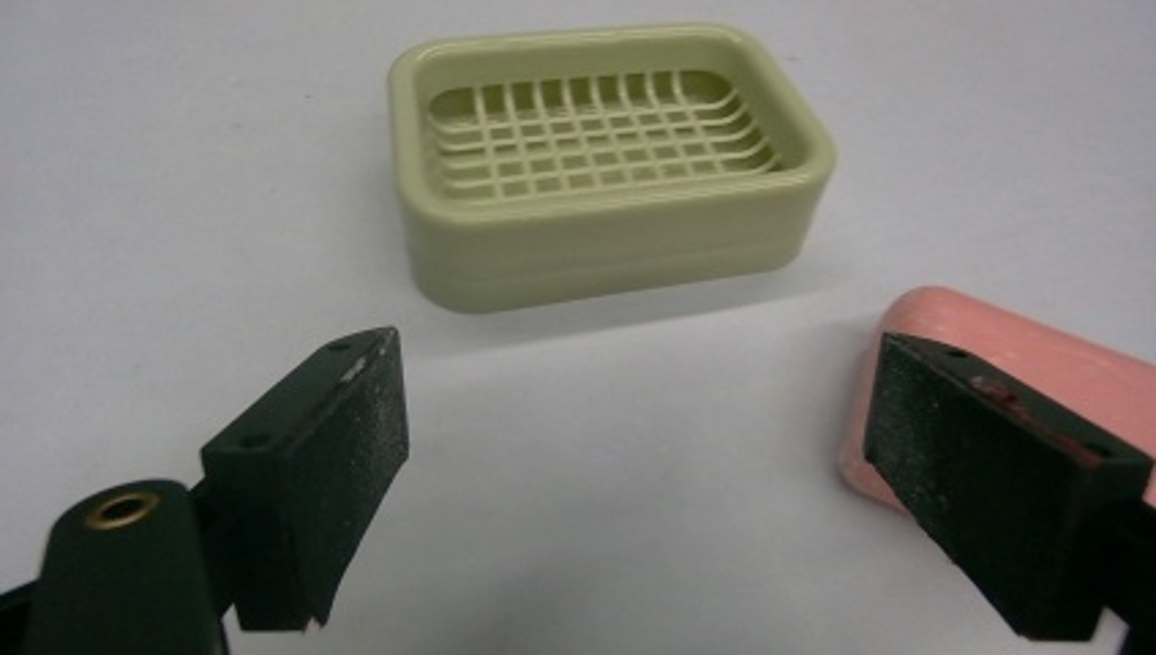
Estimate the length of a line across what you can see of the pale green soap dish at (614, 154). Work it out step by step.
True size ≈ 11.9 cm
Edge pixels: (398, 182), (830, 143)
Apparent size = sqrt((830 - 398)^2 + (182 - 143)^2) = 434 px
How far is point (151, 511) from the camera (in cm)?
6.0
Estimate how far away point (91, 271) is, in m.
0.168
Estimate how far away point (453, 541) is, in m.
0.131
